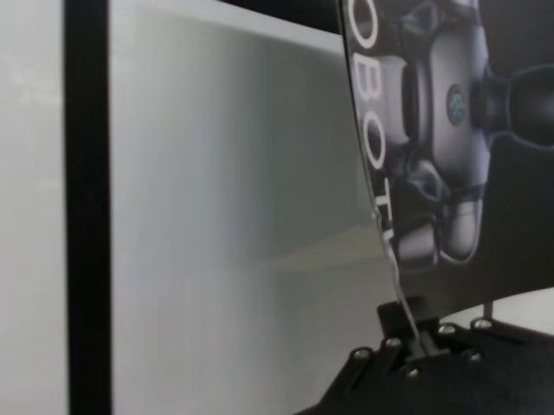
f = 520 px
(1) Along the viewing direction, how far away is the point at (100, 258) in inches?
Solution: 7.0 inches.
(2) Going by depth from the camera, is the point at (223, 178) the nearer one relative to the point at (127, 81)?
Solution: No.
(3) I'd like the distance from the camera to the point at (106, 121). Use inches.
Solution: 6.9 inches.
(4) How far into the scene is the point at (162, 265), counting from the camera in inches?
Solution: 7.6 inches.
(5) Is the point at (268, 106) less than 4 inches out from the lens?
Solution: No.
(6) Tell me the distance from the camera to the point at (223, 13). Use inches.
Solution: 8.0 inches.
